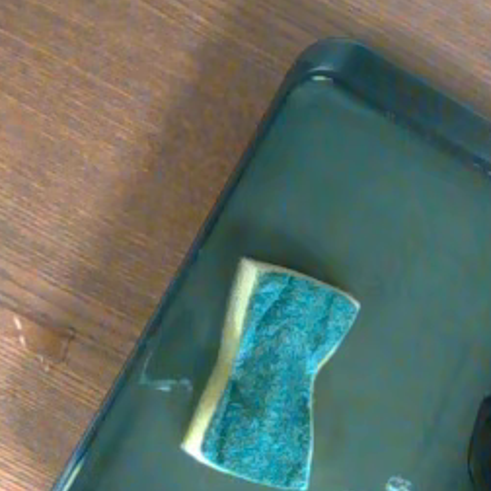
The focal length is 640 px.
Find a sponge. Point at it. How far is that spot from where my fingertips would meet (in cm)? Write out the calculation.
Where the fingertips would meet: at (158, 435), depth ≈ 9.5 cm
Sponge: at (289, 314), depth ≈ 27.8 cm
Forward = object depth − fingertip depth = 27.8 − 9.5 = 18.3 cm
Right of the fingertips ≈ 5.6 cm
Down from the fingertips ≈ 1.1 cm
Straight-line distance = √(forward² + right² + down²) = √(18.3² + 5.6² + 1.1²) = 19.2 cm
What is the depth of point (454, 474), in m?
0.303
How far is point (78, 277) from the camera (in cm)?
30.3
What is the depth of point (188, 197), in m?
0.311
